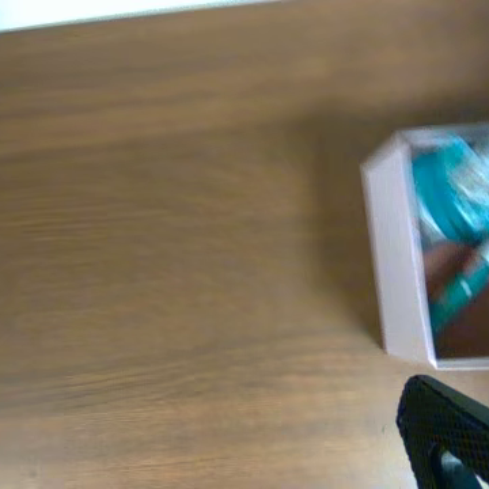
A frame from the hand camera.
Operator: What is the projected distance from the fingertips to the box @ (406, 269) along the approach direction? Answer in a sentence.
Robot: In the pointing direction, the distance still to close between the jaws and the box @ (406, 269) is 10.0 inches.
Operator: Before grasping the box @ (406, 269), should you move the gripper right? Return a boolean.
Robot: True
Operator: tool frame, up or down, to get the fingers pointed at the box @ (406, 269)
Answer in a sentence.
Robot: For pointing at the box @ (406, 269), the required vertical shift in the tool frame is down.
